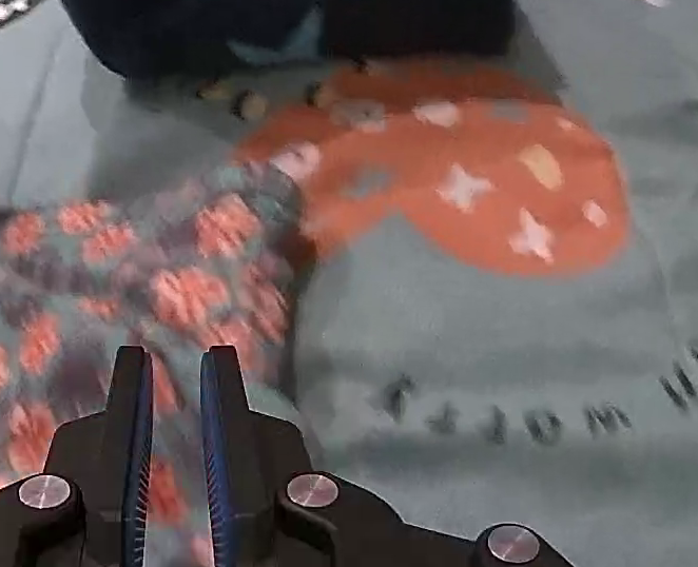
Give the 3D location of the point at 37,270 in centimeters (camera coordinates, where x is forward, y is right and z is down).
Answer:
(19.5, -10.0, -0.3)

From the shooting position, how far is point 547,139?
0.789ft

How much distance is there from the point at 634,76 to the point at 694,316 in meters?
0.125

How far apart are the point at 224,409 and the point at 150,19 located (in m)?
0.210

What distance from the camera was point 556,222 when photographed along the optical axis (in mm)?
218

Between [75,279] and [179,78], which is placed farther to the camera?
[179,78]

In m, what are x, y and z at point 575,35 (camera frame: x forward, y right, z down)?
(0.286, 0.114, -0.112)

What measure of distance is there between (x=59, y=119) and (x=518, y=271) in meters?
0.209

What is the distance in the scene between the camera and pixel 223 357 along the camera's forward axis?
115 mm

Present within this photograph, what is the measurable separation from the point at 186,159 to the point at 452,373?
131 mm

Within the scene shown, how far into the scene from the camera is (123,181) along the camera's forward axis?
0.789 ft

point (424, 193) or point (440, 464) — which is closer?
point (440, 464)

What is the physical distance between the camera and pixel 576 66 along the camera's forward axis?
0.887ft

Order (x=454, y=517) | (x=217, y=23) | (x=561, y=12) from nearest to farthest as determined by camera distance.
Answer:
1. (x=454, y=517)
2. (x=217, y=23)
3. (x=561, y=12)

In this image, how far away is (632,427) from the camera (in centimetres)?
17.6

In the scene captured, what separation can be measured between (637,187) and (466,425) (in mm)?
116

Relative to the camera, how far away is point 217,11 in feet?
0.809

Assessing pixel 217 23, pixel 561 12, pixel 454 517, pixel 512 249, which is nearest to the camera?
pixel 454 517

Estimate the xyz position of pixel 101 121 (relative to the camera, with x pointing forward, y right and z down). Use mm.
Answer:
(262, -106, -70)

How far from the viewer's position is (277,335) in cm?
17.5

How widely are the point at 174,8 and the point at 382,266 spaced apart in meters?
0.138

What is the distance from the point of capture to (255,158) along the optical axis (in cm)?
23.9
